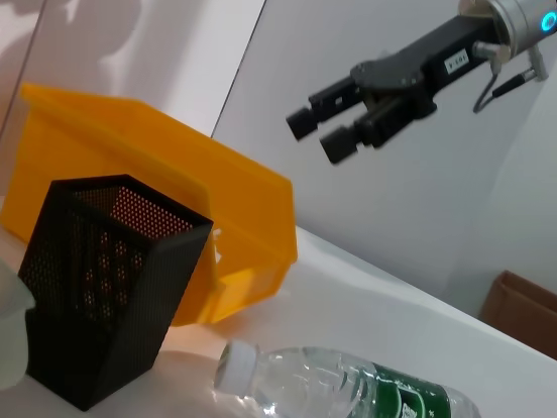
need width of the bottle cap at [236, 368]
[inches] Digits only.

0.9

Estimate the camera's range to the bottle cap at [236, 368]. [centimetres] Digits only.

38.5

